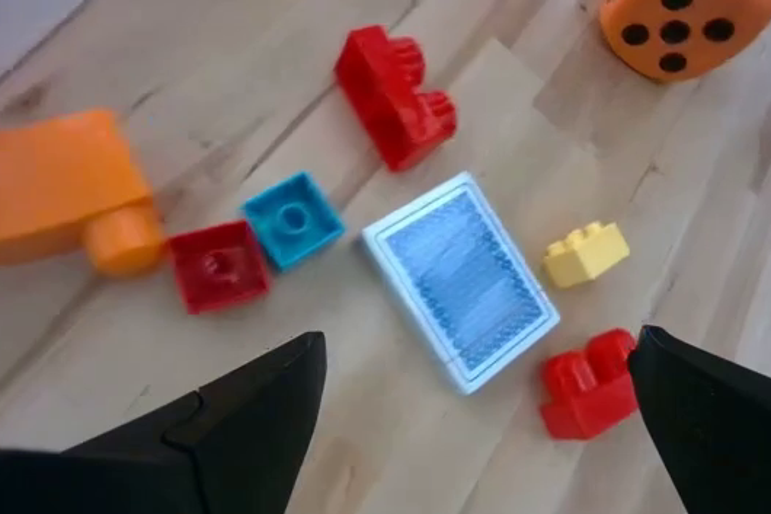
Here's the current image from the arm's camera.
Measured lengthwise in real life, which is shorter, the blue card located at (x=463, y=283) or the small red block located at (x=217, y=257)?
the small red block
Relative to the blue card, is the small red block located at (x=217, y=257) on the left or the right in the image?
left
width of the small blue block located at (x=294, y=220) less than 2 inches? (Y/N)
Y
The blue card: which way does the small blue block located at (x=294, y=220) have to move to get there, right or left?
right
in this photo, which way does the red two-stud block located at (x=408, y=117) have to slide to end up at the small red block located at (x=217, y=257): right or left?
left
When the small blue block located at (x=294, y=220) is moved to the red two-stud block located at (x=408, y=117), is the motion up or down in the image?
up
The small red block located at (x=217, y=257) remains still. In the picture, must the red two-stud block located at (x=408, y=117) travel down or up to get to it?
down
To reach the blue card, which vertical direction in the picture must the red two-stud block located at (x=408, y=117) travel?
down
